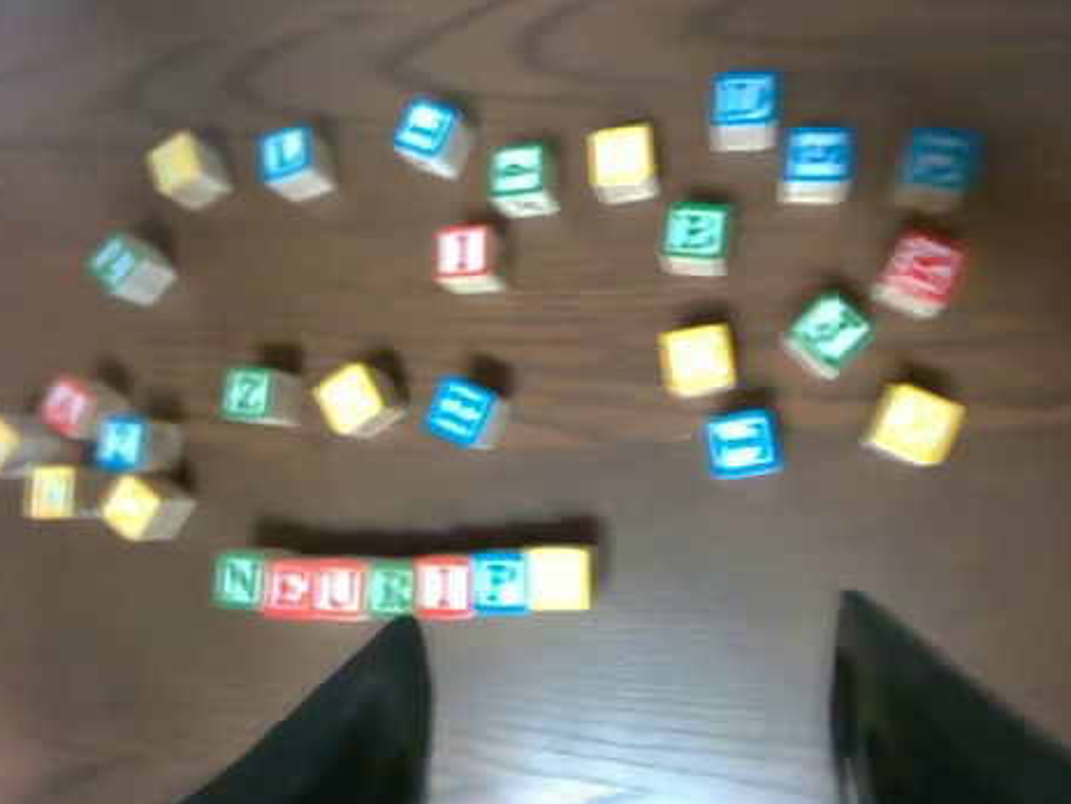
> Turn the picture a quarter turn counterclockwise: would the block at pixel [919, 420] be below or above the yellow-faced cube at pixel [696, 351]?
Above
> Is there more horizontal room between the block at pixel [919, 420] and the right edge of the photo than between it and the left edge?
No
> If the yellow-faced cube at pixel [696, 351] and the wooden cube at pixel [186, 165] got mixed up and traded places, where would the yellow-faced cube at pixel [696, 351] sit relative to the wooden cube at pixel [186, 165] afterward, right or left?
Left
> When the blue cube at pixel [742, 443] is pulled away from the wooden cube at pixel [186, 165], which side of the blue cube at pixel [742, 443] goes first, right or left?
Right
